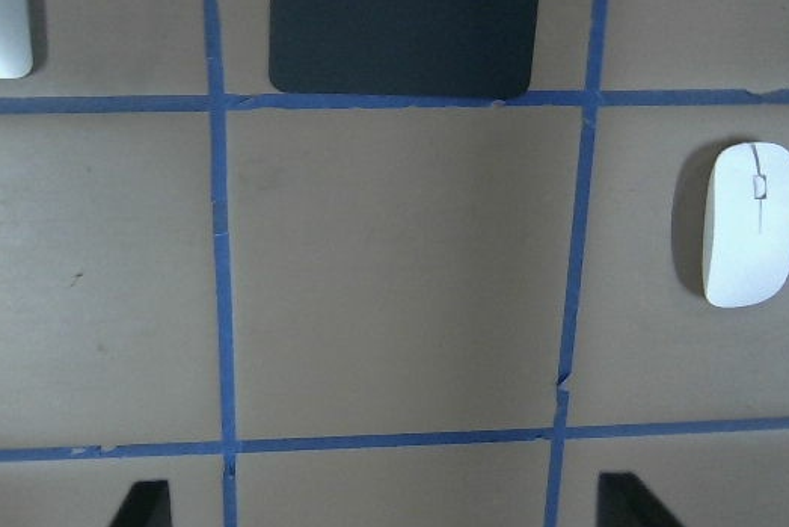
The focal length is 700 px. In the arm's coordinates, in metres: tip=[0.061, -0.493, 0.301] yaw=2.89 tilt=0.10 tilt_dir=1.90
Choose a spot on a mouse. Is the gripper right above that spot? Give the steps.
Mouse: pixel (755, 184)
Going straight down, the gripper lands at: (320, 236)
Offset right in the image ~ 0.280 m
Offset up in the image ~ 0.029 m
Image right, in the arm's axes = (cos(yaw), sin(yaw)) = (cos(2.89), sin(2.89)) = (-0.969, 0.249)
Image up, in the arm's axes = (-sin(yaw), cos(yaw)) = (-0.249, -0.969)
Move = offset right * image right + offset up * image up = 0.280 * (-0.969, 0.249) + 0.029 * (-0.249, -0.969) = (-0.279, 0.042) m
Goal = tip + move = (0.061, -0.493) + (-0.279, 0.042) = (-0.218, -0.451) m
Distance to move = sqrt((-0.279)**2 + 0.042**2) = 0.282 m
Lined up (within 0.02 m)? 0.282 >= 0.02, so no
